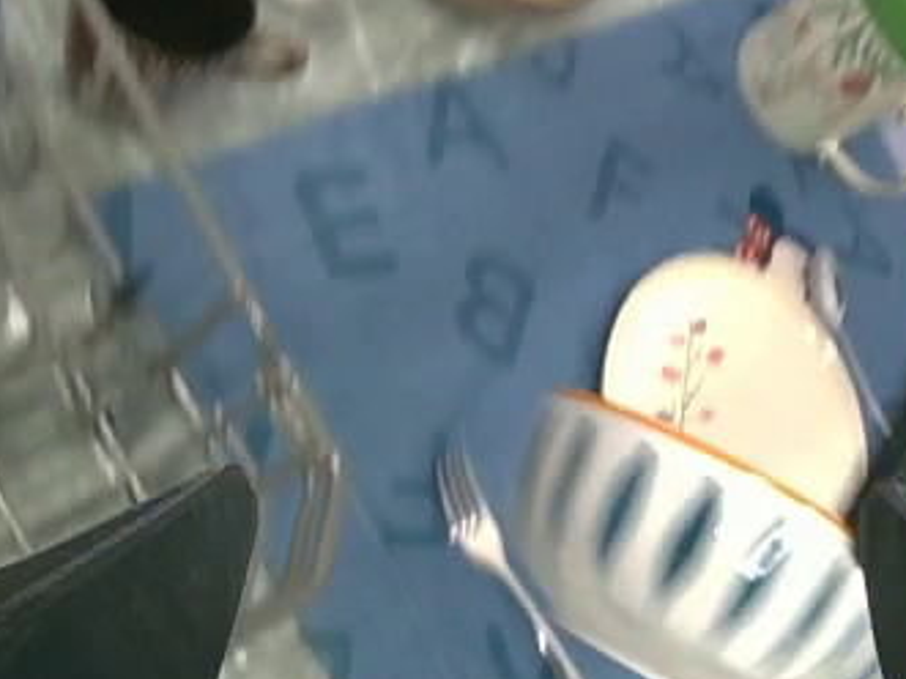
Q: From the camera's view, does the striped bowl seen at (x=680, y=559) sit left or right of the gripper?
A: Right.
Q: The placemat seen at (x=447, y=236) left or right of gripper?
A: Left.
Q: Do the gripper's fingertips sit more than 200 millimeters away from the fork seen at (x=477, y=537), measured in a straight line?
A: Yes.
Q: With the placemat seen at (x=447, y=236) as the fixed target, is the fork seen at (x=477, y=537) moved down or up in the image?
A: Up.
Q: Is the striped bowl seen at (x=680, y=559) supposed to come closer to the camera or go farther from the camera to get to the fork seen at (x=477, y=537)?
A: Farther.
Q: i need to know: does the striped bowl seen at (x=680, y=559) go farther from the camera or closer to the camera when it's moved to the placemat seen at (x=447, y=236)?
A: Farther.
Q: On the screen, to get to the striped bowl seen at (x=680, y=559), which vertical direction does the placemat seen at (x=447, y=236) need to take?
A: Down.
